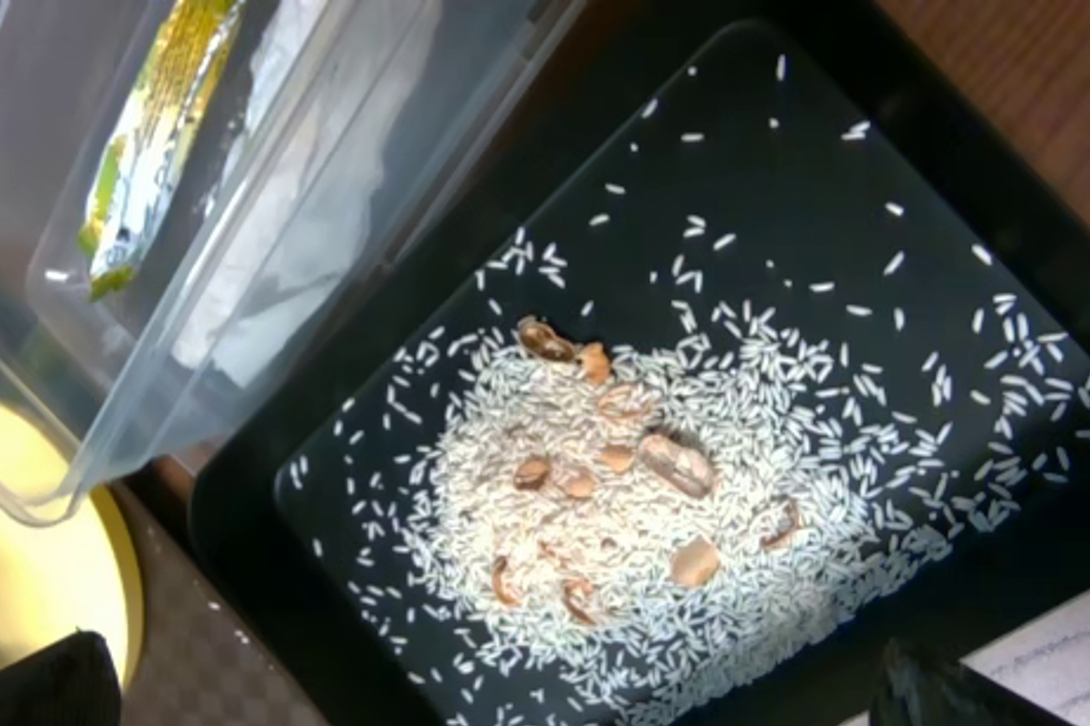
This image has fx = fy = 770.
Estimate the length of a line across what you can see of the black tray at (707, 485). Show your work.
Real size ≈ 19.4 cm
Edge pixels: (450, 216), (873, 658)
Apparent size = sqrt((873 - 450)^2 + (658 - 216)^2) = 612 px
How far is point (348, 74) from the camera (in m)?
0.24
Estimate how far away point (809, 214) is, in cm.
22.8
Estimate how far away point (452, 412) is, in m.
0.28
